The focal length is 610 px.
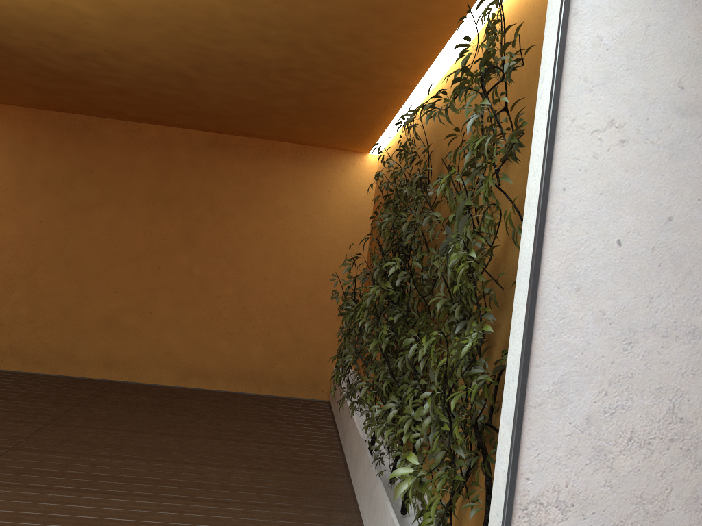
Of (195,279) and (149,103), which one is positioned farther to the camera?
(195,279)

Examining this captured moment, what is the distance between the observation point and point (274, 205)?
720 cm

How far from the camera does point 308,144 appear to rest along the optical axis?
23.5ft

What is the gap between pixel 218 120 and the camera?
644 cm

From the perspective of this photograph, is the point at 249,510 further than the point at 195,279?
No

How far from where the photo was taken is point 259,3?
11.0 feet

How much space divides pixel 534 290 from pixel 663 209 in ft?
1.39

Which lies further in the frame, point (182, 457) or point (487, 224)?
point (182, 457)

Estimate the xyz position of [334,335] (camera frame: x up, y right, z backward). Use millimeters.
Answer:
(-865, -193, -7274)

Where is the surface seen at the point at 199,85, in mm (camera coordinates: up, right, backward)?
(1514, -1297, -5193)

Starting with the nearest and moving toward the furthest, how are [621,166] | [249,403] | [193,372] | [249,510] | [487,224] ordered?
[621,166]
[487,224]
[249,510]
[249,403]
[193,372]

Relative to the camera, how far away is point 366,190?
24.0ft

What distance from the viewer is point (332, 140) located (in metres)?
6.81

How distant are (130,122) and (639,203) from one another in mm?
6519

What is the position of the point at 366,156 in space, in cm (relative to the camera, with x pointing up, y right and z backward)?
(128, 19, -731)

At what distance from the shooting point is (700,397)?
5.41ft

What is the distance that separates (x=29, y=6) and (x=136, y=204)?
11.1 ft

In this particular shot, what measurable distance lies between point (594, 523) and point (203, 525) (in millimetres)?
2578

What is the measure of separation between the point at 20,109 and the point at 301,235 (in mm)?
3491

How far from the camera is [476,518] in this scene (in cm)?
255

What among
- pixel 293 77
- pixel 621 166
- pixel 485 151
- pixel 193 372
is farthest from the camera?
pixel 193 372

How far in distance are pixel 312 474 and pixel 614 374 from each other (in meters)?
3.41

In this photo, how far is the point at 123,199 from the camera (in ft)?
23.1
